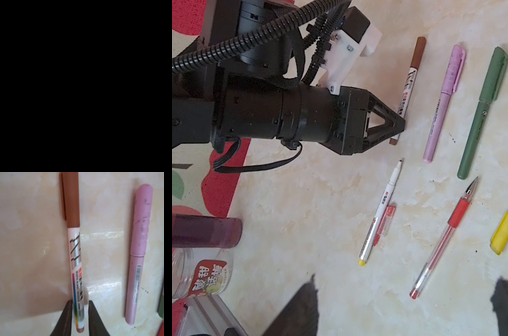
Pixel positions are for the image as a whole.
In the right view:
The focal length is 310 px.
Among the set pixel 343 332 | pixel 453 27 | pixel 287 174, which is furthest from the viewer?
pixel 287 174

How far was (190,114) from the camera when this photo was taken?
262 mm

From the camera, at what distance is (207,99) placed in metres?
0.269

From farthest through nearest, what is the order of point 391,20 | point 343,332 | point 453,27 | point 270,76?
1. point 391,20
2. point 343,332
3. point 453,27
4. point 270,76

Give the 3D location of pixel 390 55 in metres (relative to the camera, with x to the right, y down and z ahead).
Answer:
(0.076, -0.158, 0.440)

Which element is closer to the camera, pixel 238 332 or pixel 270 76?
pixel 270 76

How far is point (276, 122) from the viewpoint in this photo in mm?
306

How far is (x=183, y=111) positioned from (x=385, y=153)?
9.32 inches

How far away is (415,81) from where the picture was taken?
39.2cm

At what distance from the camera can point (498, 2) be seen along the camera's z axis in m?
0.311

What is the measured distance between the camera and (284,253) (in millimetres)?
550

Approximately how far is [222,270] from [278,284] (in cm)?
15.8

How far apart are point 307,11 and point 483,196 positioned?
229 millimetres

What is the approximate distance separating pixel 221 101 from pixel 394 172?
0.675 ft

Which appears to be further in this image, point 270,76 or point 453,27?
point 453,27

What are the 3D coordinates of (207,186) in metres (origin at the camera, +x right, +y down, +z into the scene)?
(-0.277, 0.029, 0.766)

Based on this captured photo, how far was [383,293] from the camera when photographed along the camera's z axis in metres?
0.378

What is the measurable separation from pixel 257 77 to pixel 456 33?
241 mm

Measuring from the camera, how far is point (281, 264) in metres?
0.550

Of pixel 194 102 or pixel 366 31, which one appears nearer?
pixel 194 102

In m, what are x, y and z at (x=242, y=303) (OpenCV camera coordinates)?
(-0.157, 0.211, 0.618)

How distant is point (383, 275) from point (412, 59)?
0.258m

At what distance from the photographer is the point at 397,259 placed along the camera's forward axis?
0.369 metres
